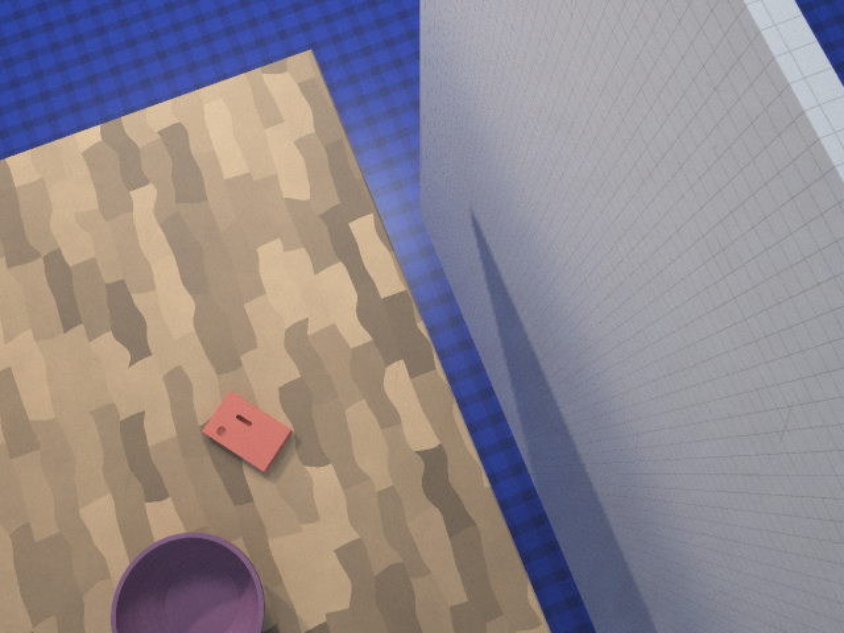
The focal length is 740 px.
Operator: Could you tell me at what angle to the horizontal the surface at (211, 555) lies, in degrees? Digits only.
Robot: 44
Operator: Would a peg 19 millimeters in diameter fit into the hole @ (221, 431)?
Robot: No
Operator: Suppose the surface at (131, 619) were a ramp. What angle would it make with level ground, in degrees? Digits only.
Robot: 62
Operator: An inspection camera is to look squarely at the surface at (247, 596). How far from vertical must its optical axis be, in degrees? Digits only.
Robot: 45
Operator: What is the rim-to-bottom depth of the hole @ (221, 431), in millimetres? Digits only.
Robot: 4
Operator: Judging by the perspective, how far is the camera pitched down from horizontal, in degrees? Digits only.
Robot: 78
